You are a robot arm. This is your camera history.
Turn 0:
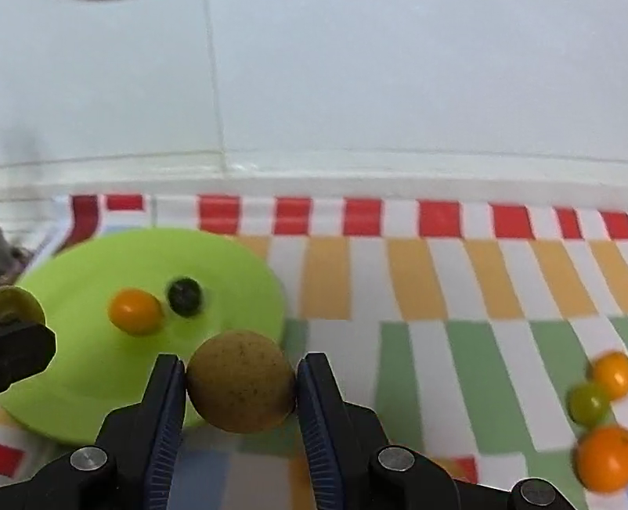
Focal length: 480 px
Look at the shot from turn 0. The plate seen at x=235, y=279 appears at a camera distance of 14.1 in.
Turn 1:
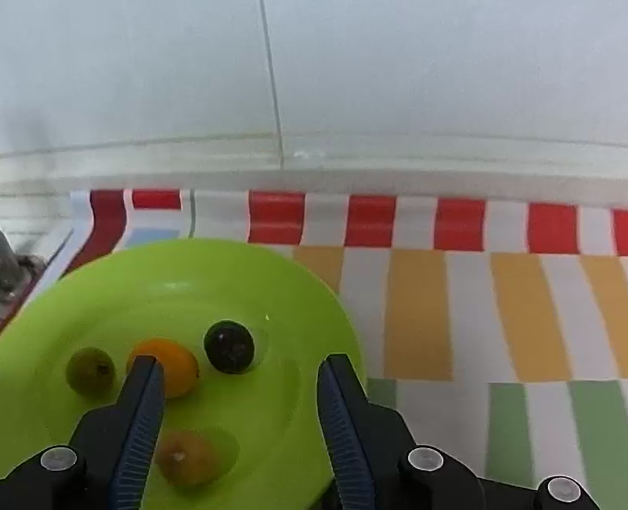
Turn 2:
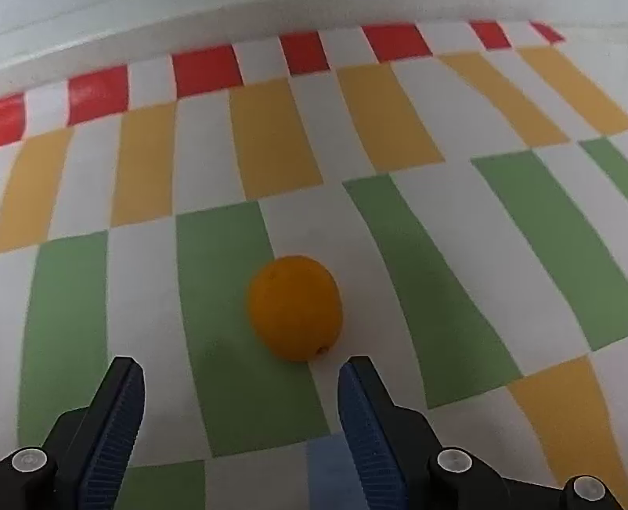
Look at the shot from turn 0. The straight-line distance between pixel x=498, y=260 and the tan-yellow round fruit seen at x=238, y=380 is 13.4 in.
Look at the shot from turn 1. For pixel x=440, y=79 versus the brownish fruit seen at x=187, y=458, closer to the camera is the brownish fruit seen at x=187, y=458.
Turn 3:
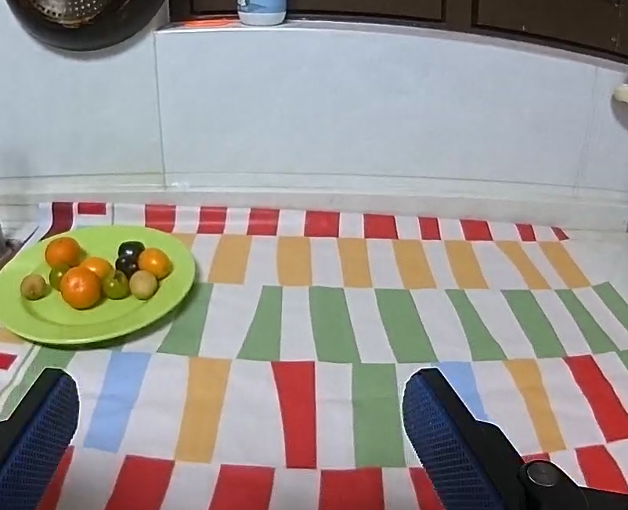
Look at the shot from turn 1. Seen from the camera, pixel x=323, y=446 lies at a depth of 8.1 in.
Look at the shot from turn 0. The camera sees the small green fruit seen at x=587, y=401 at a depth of 10.1 in.
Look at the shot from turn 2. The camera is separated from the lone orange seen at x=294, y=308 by 5.9 in.
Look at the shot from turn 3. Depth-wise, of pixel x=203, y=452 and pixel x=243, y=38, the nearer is pixel x=203, y=452.
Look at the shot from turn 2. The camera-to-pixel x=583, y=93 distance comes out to 10.7 in.
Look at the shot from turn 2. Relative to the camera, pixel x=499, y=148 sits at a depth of 9.3 in.
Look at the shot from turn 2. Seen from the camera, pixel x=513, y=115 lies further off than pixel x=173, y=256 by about 2.4 in.
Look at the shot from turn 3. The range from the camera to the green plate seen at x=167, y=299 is 17.2 in.
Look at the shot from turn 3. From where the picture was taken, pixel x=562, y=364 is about 16.1 in away.
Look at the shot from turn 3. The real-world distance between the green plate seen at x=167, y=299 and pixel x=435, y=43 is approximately 16.7 in.
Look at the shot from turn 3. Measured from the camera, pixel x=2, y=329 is 15.5 in away.
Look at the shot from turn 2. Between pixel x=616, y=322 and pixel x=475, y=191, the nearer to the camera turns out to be pixel x=616, y=322.
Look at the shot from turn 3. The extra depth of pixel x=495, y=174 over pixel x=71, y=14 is 7.3 in.
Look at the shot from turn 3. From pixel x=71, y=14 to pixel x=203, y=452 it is 18.6 in.
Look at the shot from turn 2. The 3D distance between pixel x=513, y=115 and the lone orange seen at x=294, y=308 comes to 7.5 in.
